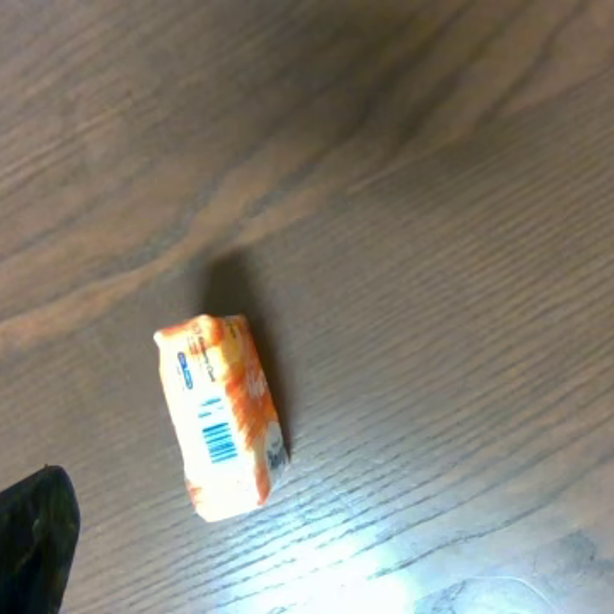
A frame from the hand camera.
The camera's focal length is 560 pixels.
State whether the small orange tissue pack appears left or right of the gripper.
Left.

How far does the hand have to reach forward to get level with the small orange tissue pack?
Around 3.8 inches to go.

